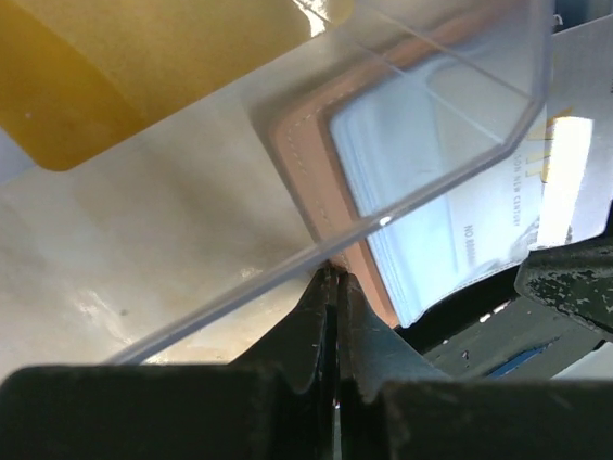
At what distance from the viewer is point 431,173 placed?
0.13 metres

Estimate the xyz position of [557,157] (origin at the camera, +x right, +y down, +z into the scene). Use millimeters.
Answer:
(77, -22, 139)

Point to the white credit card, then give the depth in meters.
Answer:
(563, 170), 0.142 meters

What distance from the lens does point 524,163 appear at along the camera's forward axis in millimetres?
136

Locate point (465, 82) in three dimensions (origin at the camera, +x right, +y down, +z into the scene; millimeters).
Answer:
(41, -38, 117)

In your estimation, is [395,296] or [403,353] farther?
[395,296]

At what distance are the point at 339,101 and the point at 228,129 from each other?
0.03m

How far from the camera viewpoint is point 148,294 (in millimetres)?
129

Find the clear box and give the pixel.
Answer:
(475, 153)

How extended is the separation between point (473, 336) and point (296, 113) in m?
0.16

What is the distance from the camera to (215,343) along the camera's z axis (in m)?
0.15

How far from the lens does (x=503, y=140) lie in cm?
13.0

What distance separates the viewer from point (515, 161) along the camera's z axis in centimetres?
13.5

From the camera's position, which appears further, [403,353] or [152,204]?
[152,204]

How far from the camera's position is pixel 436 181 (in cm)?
13.2

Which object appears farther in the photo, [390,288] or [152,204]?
[390,288]

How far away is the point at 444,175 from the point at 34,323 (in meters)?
0.11

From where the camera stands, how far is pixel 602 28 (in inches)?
4.53

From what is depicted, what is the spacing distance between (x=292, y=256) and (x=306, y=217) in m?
0.01
